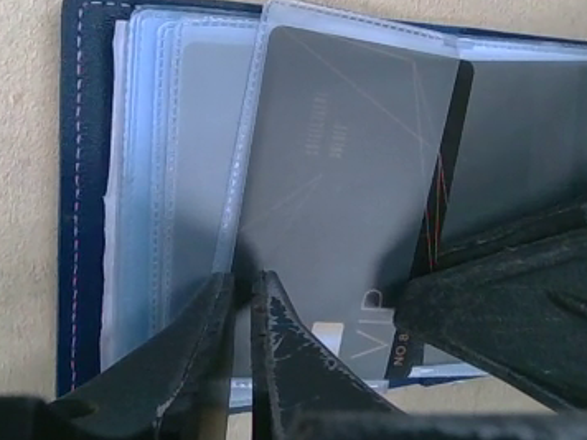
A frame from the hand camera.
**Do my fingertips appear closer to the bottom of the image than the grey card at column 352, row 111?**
yes

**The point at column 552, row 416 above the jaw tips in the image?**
no

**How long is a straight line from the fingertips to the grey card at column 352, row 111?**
~4.9 cm

